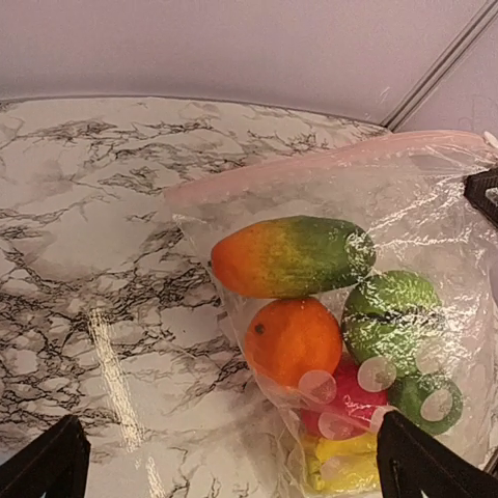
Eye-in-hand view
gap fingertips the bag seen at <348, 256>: 15.1 centimeters
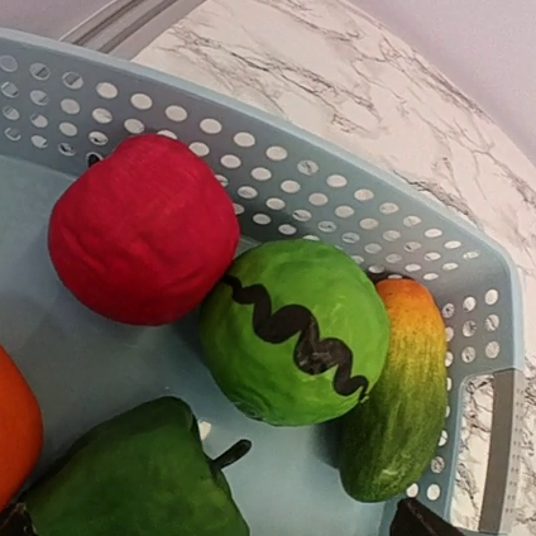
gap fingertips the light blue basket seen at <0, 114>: 19.0 centimeters
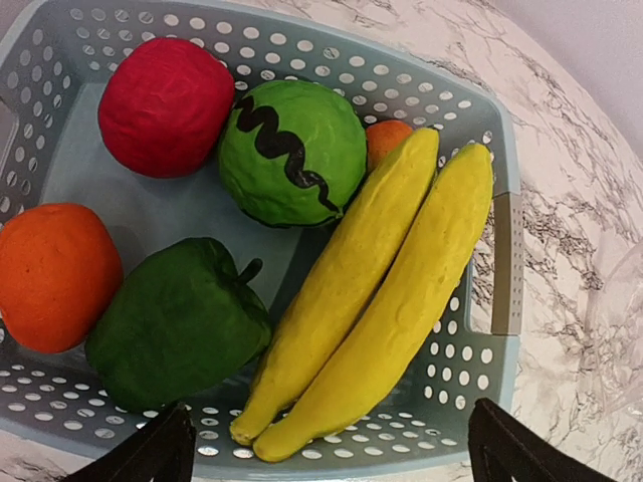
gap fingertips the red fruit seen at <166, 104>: 14.1 centimeters
